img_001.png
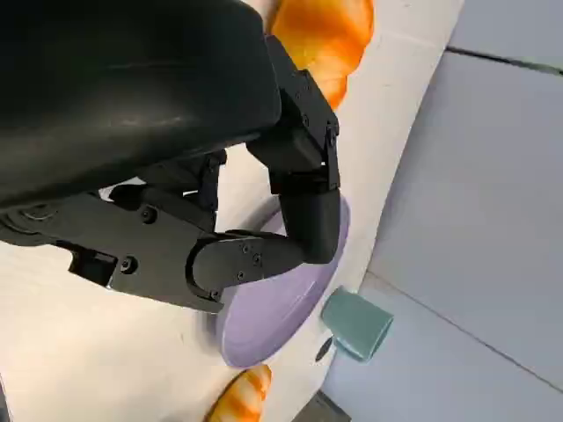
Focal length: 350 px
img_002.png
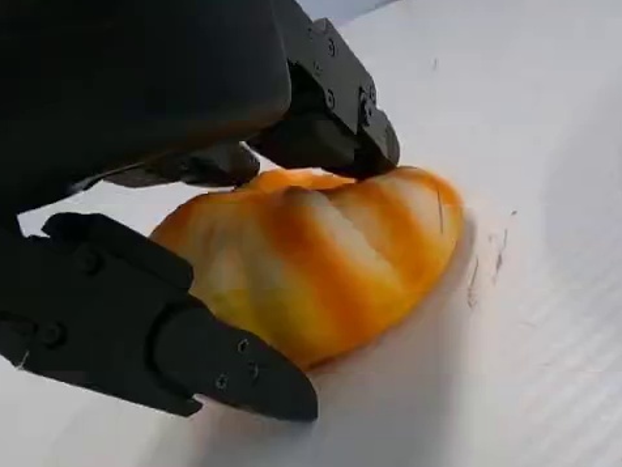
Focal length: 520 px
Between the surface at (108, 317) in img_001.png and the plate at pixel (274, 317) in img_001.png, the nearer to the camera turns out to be the surface at (108, 317) in img_001.png.
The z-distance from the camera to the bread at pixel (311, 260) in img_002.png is thirteen centimetres.
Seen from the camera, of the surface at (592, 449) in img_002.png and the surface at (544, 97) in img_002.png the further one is the surface at (544, 97) in img_002.png.
